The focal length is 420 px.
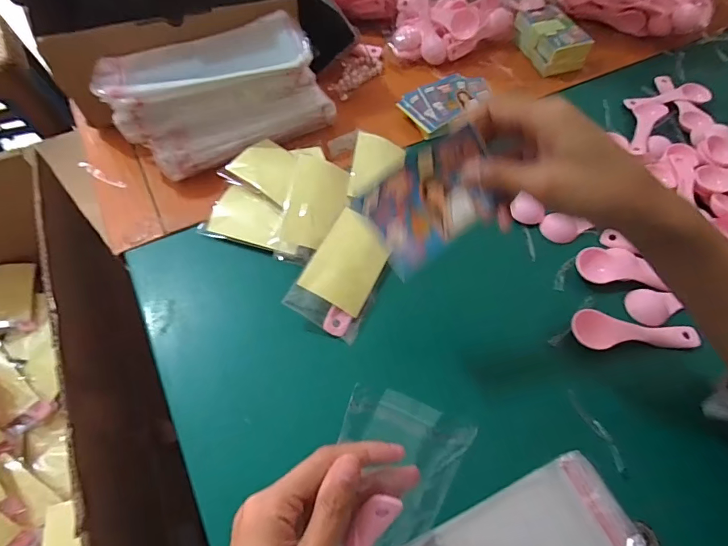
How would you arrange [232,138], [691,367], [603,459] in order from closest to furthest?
[603,459]
[691,367]
[232,138]

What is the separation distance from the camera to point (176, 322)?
37.0 centimetres

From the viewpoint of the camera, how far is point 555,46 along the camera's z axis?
0.535 metres

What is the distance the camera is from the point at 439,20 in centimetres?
53.7

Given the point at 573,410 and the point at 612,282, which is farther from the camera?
the point at 612,282

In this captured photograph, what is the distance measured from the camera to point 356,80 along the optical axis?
0.498m

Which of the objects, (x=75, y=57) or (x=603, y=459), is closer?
(x=603, y=459)

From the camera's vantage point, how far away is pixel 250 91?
42.6cm

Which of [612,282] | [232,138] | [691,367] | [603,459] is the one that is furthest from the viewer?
[232,138]

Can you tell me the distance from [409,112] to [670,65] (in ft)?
1.294

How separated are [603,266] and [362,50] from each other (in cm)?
39.9

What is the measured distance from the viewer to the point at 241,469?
1.027 feet

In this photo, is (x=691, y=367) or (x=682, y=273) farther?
(x=691, y=367)

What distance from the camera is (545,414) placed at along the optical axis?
33.9 centimetres

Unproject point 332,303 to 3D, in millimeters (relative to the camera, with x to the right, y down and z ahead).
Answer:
(-27, 26, 368)

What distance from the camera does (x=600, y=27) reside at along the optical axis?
0.632m

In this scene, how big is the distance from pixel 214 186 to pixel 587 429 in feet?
1.358

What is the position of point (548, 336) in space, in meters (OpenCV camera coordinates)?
(0.163, 0.055, 0.365)

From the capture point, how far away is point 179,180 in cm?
44.5

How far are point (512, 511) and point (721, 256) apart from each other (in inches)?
8.64

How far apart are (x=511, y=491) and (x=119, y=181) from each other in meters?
0.471

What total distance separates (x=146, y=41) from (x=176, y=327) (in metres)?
0.289

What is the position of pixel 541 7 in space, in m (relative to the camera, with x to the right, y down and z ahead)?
(0.247, -0.369, 0.565)
